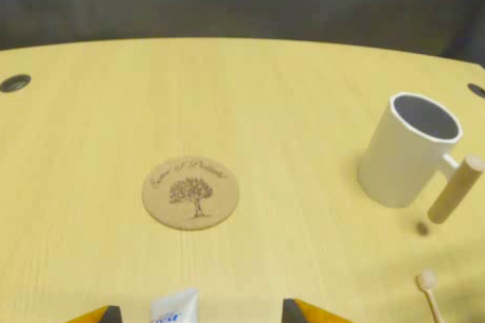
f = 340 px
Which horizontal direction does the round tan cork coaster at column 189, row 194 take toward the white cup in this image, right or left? right
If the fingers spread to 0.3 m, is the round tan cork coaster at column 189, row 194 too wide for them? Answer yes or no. no
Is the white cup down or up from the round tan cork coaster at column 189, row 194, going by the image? up
